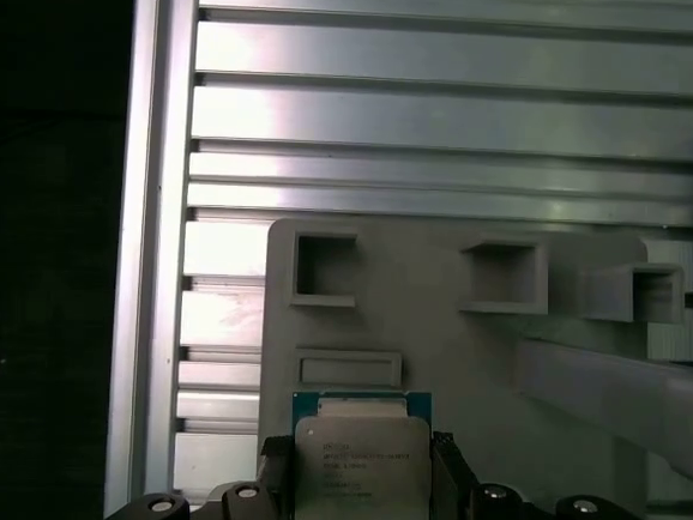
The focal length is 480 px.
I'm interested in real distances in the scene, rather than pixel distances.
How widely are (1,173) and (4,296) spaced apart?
28.7 centimetres

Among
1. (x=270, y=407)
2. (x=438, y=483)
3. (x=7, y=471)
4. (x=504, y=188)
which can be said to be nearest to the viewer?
(x=438, y=483)

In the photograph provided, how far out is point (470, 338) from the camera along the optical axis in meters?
0.268

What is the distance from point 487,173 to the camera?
0.283 meters

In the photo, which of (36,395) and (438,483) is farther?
(36,395)

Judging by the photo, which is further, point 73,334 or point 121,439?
point 73,334

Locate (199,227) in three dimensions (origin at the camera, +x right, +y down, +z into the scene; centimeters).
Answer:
(-8.4, -1.9, 27.1)

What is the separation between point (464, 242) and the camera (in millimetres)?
269

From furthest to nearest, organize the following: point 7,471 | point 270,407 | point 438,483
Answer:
point 7,471 > point 270,407 > point 438,483

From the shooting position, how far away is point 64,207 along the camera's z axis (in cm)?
107.5

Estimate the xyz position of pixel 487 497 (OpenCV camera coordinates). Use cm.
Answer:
(3.3, 5.5, 10.9)

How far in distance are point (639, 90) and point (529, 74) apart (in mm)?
68

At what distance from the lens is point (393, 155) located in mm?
281

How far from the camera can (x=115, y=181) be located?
1.084 metres

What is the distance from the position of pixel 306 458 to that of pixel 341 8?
25.3cm

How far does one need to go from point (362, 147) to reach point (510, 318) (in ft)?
0.422

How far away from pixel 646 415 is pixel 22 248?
1243mm

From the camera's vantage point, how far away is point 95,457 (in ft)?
3.383

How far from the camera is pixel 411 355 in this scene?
0.265 meters

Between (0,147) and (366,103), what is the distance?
1153mm

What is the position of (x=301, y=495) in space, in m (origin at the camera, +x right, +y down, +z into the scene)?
(-0.014, 0.073, 0.146)

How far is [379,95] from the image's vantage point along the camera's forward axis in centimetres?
28.2

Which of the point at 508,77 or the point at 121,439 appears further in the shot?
the point at 508,77
